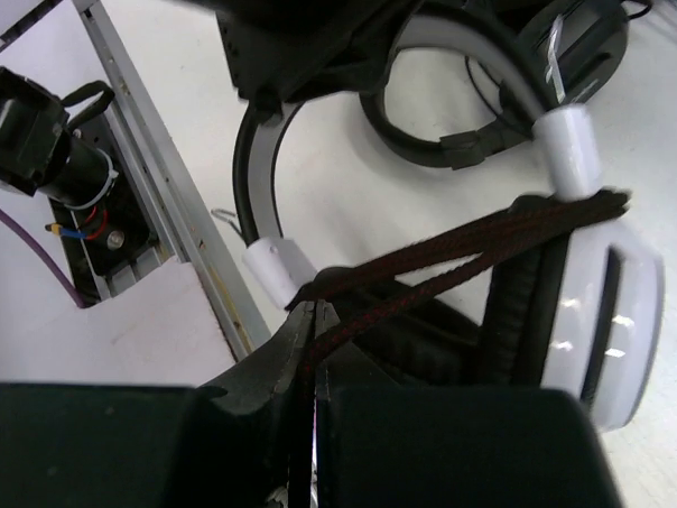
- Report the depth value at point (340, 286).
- About 18.0 cm.
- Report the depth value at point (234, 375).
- About 8.4 cm.
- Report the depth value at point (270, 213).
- About 22.3 cm.
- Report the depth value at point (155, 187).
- About 44.2 cm.
